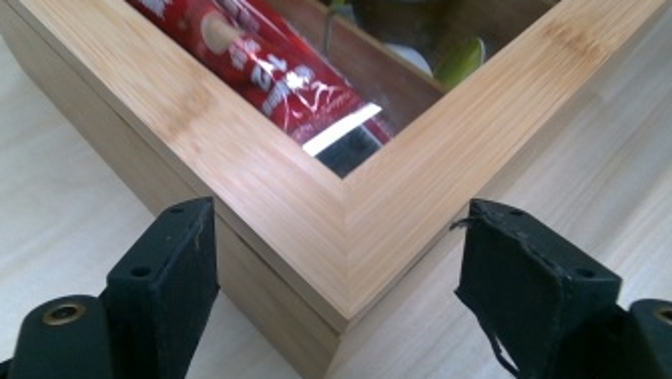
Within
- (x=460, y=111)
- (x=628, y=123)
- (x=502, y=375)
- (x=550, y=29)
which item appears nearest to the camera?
(x=460, y=111)

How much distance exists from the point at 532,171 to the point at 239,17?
0.517 feet

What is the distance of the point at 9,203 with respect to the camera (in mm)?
185

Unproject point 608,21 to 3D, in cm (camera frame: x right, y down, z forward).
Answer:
(8.7, -5.4, 14.8)

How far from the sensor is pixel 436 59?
202 mm

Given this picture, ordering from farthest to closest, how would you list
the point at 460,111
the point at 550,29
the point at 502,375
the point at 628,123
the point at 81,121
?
the point at 628,123 → the point at 81,121 → the point at 502,375 → the point at 550,29 → the point at 460,111

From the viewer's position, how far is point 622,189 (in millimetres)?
224

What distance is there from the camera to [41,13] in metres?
0.128

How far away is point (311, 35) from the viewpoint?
0.162 meters

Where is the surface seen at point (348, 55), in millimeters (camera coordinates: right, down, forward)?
(4, -48, 157)

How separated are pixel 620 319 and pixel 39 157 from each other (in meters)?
0.231

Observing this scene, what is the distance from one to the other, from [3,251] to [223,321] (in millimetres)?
100

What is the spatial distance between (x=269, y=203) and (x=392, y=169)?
3.1 centimetres

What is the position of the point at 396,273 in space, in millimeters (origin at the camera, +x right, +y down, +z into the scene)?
(12, 18, 91)

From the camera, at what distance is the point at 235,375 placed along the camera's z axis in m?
0.156

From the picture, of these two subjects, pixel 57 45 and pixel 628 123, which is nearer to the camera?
pixel 57 45

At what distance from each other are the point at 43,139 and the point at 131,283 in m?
0.185

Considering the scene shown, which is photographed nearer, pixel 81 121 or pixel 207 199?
pixel 207 199

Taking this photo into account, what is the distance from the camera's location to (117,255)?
0.177 m

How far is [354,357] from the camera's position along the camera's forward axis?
16.5 cm

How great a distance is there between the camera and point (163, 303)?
6.7 centimetres

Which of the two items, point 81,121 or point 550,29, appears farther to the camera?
point 81,121

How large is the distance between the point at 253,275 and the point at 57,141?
0.536 feet
